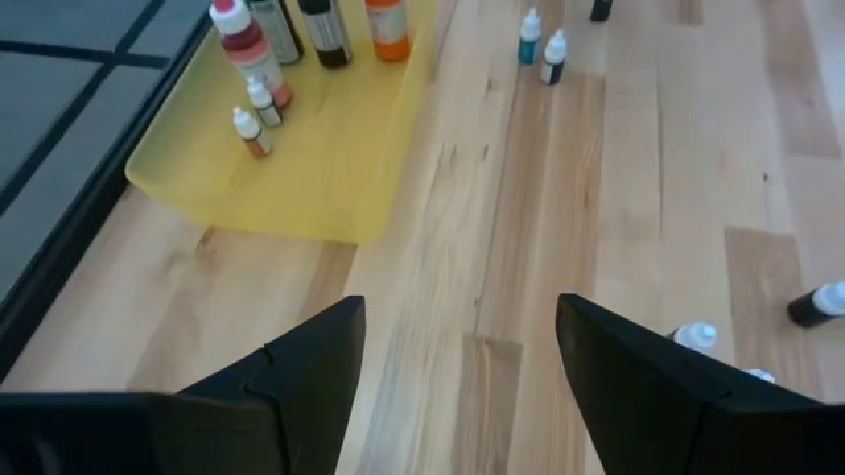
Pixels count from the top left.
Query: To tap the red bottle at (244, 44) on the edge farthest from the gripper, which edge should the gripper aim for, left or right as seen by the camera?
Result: Left
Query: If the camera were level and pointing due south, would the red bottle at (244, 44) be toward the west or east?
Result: East
